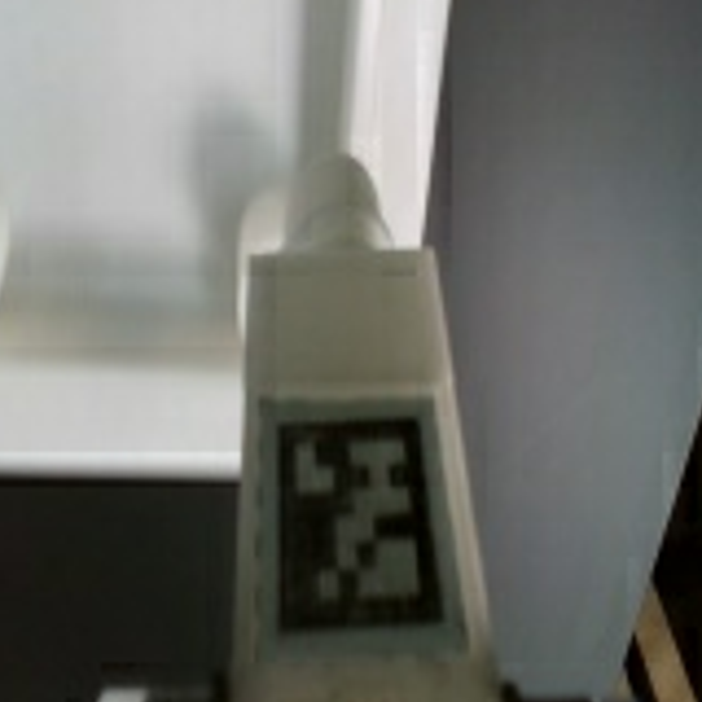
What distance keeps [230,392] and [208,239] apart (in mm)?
34

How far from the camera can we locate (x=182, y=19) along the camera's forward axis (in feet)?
0.752

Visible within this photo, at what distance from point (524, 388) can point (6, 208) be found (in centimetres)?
21.1

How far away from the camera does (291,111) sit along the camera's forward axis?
24.5 cm

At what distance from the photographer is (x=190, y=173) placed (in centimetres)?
24.8

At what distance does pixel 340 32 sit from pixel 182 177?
0.063 m

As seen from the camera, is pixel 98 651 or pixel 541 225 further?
pixel 98 651

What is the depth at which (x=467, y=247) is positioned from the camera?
0.278 metres

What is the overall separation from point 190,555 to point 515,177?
16.8 cm

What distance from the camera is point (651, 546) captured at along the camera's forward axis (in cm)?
34.8

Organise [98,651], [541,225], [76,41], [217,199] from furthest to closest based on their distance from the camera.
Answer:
[98,651] > [541,225] > [217,199] > [76,41]

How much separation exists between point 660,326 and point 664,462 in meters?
0.046

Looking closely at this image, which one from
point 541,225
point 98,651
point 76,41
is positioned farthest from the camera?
point 98,651

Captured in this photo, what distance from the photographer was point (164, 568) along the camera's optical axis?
312mm

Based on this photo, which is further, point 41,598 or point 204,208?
point 41,598

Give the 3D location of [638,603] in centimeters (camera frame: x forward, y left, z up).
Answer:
(36.0, -14.6, -7.2)

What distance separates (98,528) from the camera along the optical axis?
0.300m

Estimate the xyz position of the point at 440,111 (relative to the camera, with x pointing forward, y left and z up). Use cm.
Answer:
(25.7, -3.3, 4.9)

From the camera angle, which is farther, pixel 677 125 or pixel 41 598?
pixel 41 598

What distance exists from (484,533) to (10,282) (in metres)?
0.214

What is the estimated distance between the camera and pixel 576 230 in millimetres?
282

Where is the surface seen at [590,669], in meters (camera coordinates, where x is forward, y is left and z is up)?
(0.373, -0.127, -0.095)

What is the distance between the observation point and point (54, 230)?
0.248 m
